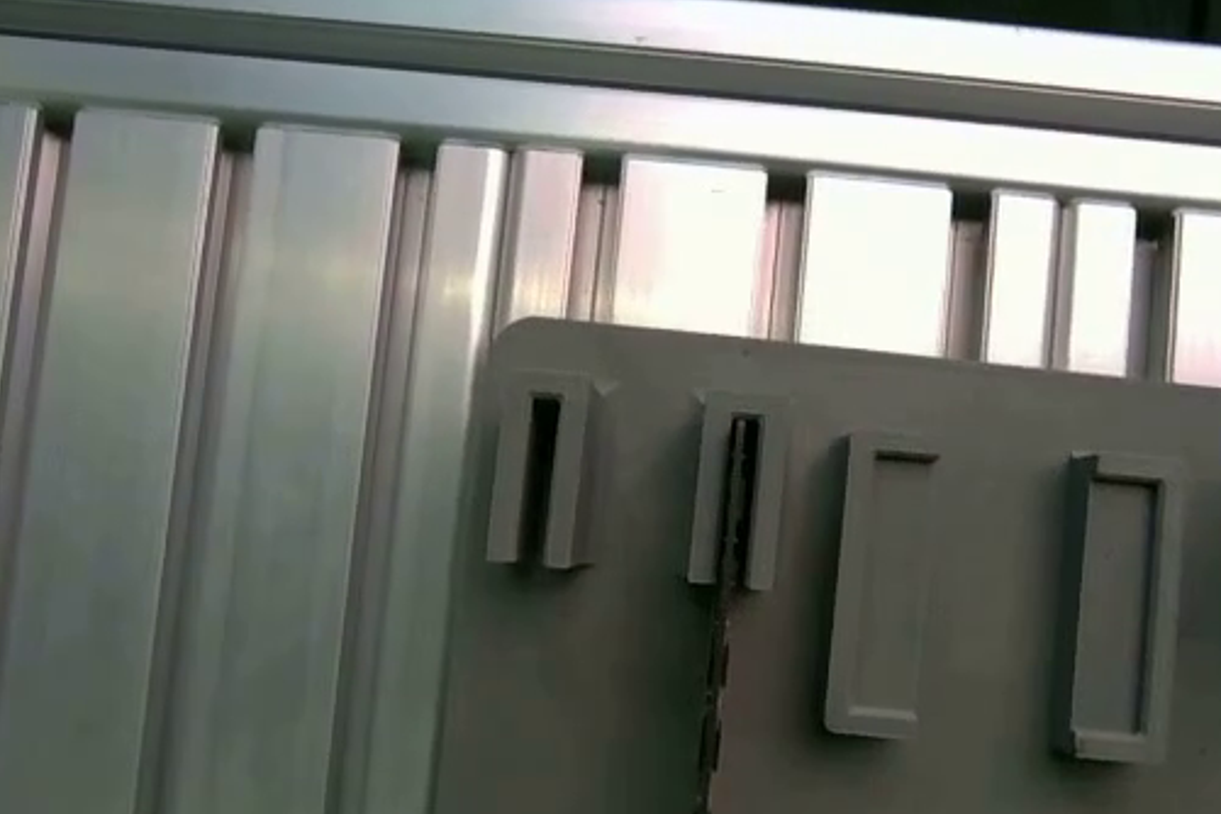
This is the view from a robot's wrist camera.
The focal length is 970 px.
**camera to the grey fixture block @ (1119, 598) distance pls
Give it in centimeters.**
~18.6 cm

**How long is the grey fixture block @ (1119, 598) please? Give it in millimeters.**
~58 mm

